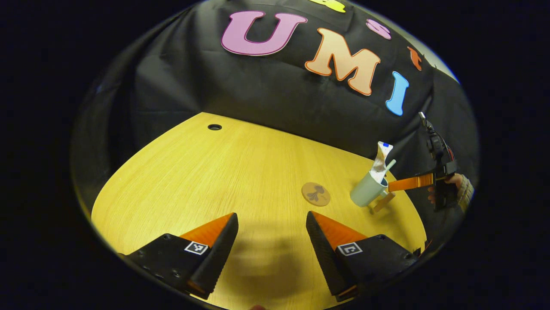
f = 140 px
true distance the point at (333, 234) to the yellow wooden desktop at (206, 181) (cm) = 25.3
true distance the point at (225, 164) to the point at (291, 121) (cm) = 36.6
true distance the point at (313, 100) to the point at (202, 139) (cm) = 44.6
